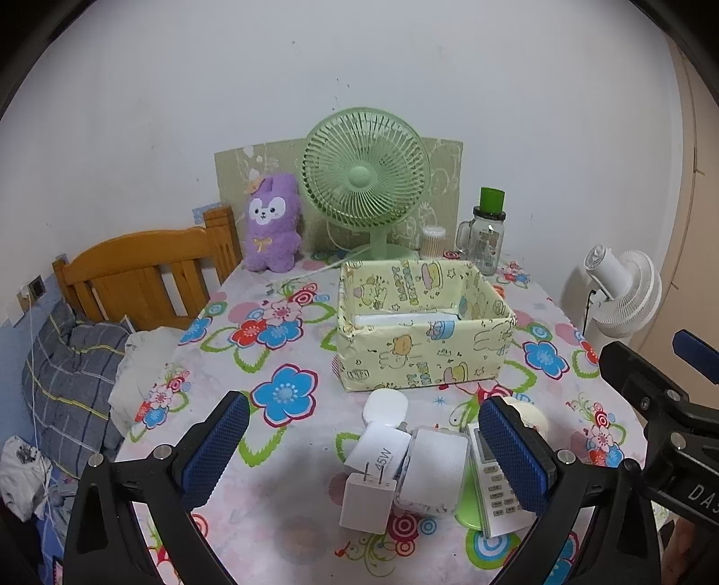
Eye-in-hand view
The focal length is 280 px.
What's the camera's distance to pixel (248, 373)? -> That's 34.8 centimetres.
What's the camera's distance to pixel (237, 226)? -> That's 63.3 centimetres.
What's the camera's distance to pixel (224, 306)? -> That's 48.3 centimetres.
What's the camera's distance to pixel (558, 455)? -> That's 6.2 centimetres.
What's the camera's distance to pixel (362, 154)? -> That's 36.5 centimetres.
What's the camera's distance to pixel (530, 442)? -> That's 7.1 centimetres.
